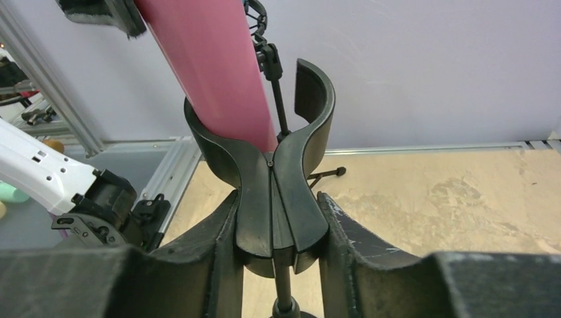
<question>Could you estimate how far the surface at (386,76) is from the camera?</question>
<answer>I'd say 53.6 cm.</answer>
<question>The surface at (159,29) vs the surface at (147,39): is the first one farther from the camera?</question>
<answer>no</answer>
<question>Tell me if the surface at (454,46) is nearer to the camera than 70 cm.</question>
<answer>yes</answer>
